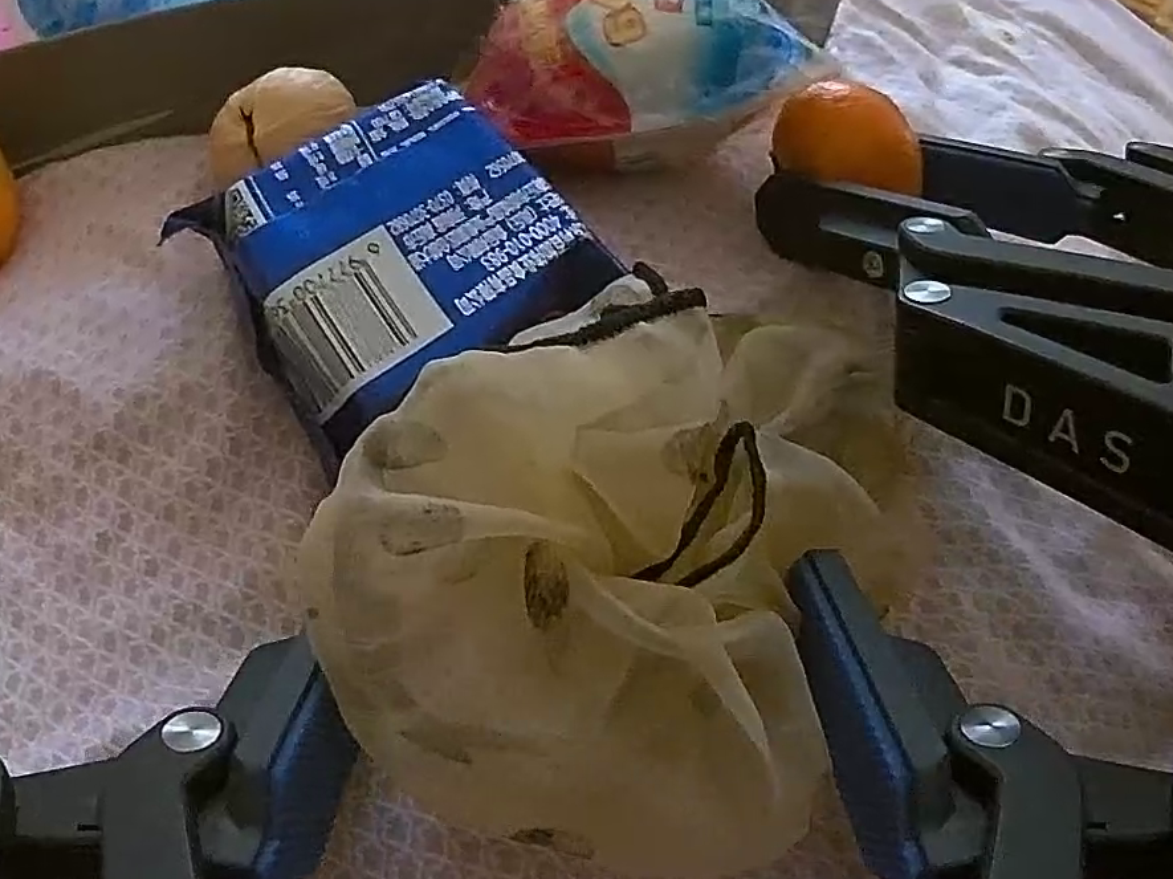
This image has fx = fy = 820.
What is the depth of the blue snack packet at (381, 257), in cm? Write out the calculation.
Actual span ≈ 5.7 cm
Edge pixels: (254, 341), (527, 162)
Apparent span = sqrt((527 - 254)^2 + (341 - 162)^2) = 326 px
Depth = focal length * actual span / apparent span = 820 * 5.7 / 326 = 14.3 cm
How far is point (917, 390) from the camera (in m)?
0.111
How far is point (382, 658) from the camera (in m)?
0.082
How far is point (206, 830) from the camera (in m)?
0.063
